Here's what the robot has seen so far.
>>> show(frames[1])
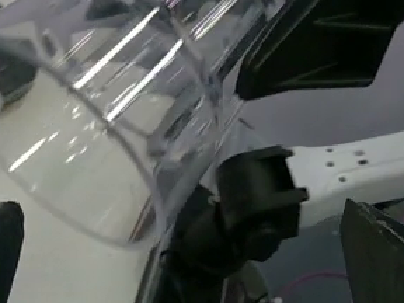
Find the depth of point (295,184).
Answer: 48.7 cm
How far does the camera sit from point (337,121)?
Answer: 80.7 cm
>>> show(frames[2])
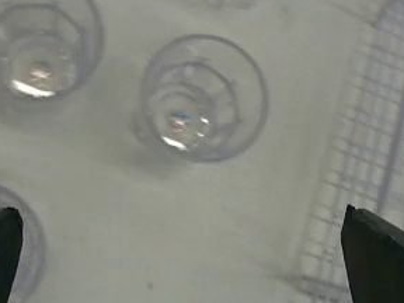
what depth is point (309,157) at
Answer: 45.3 cm
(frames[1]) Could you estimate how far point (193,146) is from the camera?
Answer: 15.1 cm
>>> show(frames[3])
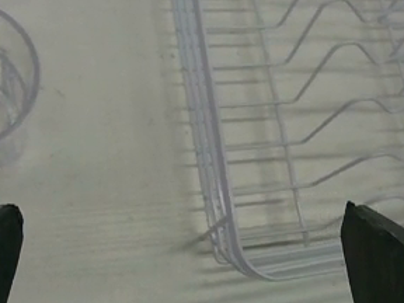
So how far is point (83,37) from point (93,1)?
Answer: 2.9 cm
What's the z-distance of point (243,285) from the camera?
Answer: 36.4 cm
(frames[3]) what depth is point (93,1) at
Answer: 39.4 cm
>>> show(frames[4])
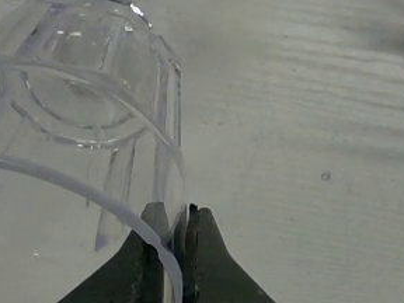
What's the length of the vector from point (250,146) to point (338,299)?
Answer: 9.7 cm
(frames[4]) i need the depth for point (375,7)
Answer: 20.3 cm
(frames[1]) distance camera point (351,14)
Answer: 20.4 cm
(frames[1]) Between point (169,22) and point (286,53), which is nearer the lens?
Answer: Point (169,22)
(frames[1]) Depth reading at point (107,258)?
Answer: 50.9 cm
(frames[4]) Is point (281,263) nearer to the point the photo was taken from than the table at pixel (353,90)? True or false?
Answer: False
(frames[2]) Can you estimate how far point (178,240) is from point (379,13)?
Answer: 26.7 cm
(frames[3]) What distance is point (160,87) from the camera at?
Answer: 38.8 cm
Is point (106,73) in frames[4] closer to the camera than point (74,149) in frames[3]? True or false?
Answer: True
